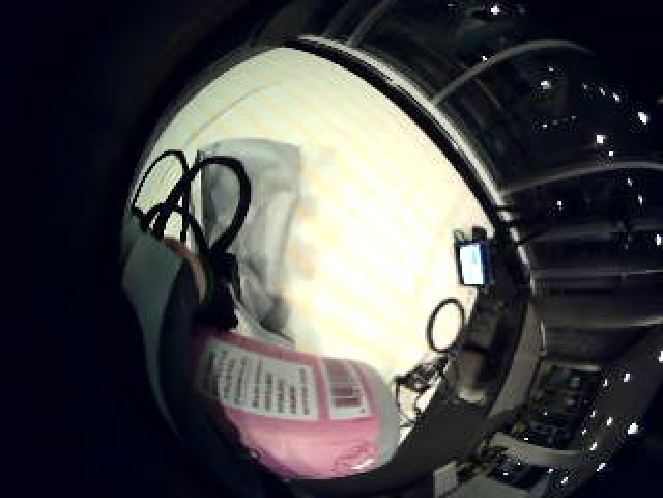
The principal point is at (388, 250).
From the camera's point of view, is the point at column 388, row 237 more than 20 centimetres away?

yes

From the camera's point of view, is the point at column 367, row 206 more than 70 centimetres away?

no

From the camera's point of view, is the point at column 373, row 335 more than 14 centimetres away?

yes

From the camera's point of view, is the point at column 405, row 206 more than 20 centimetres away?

yes

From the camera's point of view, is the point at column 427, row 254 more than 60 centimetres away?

no

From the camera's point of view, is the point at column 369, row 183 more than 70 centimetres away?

no

